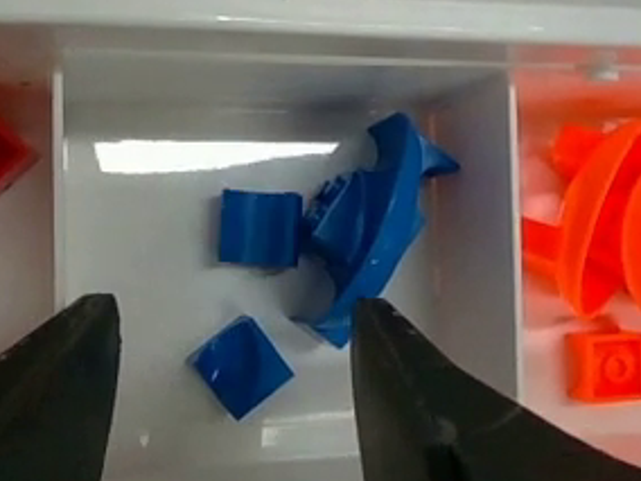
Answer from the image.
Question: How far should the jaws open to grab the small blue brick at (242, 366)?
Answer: Around 1.5 cm across.

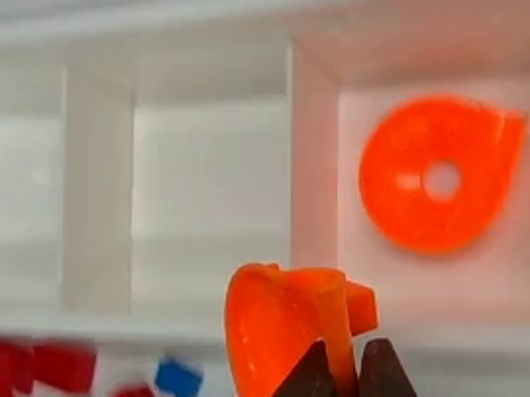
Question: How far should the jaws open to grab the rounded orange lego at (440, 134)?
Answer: Around 4.7 cm across.

